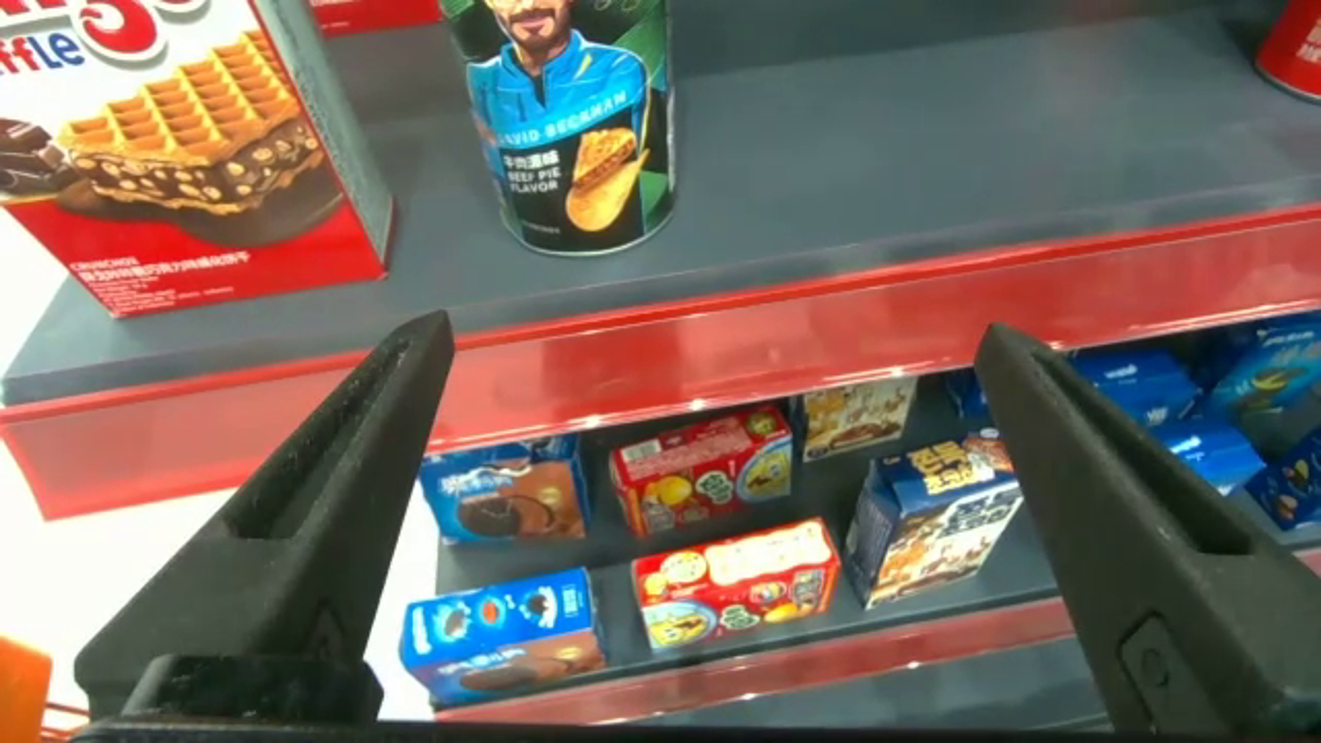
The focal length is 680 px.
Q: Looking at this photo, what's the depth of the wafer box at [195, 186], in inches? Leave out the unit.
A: 7.6
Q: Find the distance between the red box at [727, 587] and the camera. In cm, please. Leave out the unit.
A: 46.5
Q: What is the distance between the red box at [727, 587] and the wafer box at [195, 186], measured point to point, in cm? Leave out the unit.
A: 38.2
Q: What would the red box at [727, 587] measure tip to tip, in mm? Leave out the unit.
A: 141
